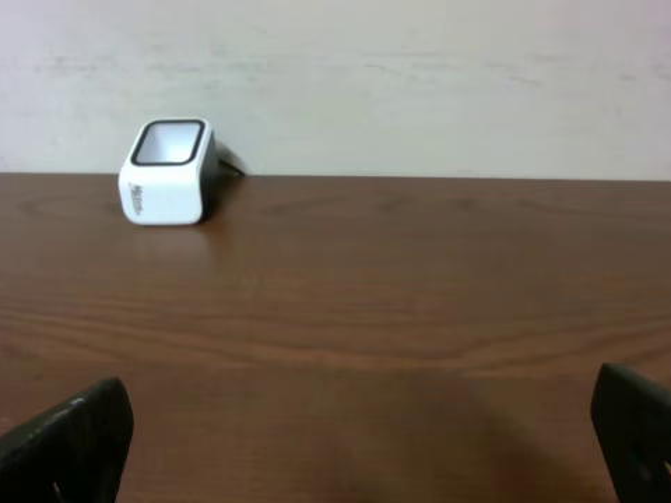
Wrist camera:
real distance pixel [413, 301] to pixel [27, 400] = 0.29 m
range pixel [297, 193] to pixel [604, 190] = 0.38 m
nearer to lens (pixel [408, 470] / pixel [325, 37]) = Pixel [408, 470]
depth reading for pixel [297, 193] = 0.57 m
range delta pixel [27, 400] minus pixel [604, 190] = -0.24 m
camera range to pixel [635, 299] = 0.37 m
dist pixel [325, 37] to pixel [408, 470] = 0.46 m
